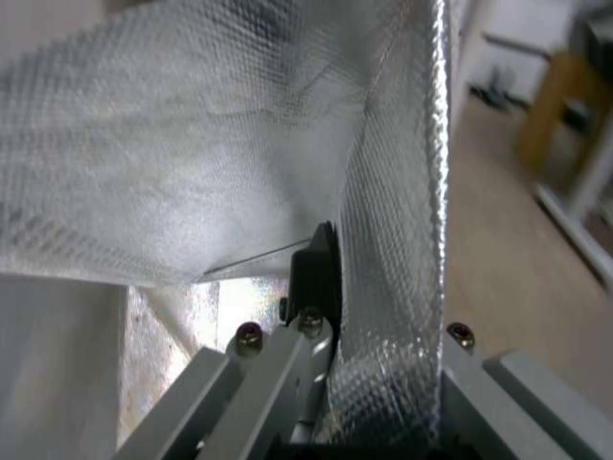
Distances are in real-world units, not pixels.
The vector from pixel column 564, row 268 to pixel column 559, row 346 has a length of 13.0 in.
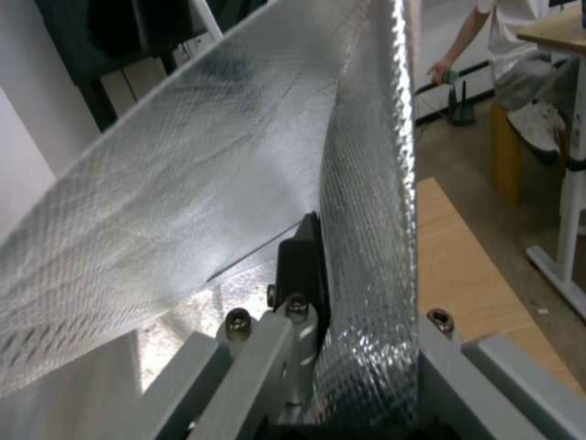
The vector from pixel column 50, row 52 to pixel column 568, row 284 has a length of 70.5 in.
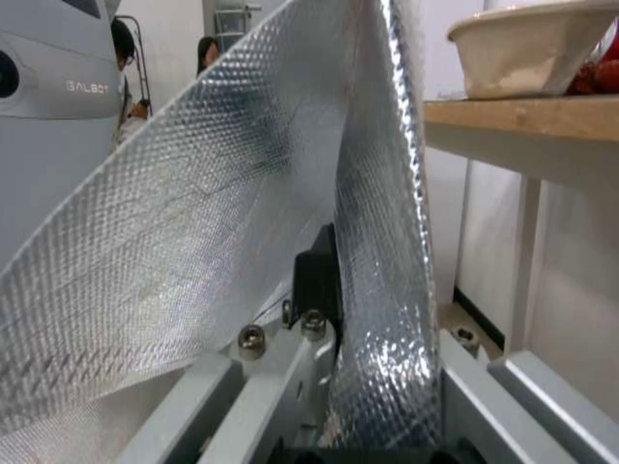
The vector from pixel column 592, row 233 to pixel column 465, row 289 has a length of 24.8 in.
